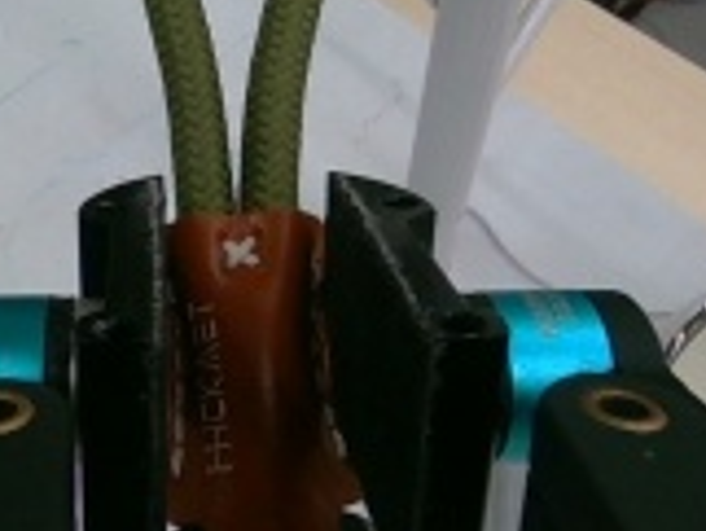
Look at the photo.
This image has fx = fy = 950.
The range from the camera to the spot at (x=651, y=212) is 39 cm.
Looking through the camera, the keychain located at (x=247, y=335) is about 10 cm away.
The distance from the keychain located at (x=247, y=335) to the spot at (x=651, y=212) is 31 cm.
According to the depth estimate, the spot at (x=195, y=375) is 11 cm from the camera.
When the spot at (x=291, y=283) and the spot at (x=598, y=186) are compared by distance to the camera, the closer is the spot at (x=291, y=283).
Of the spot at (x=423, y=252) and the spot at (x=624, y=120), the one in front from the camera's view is the spot at (x=423, y=252).
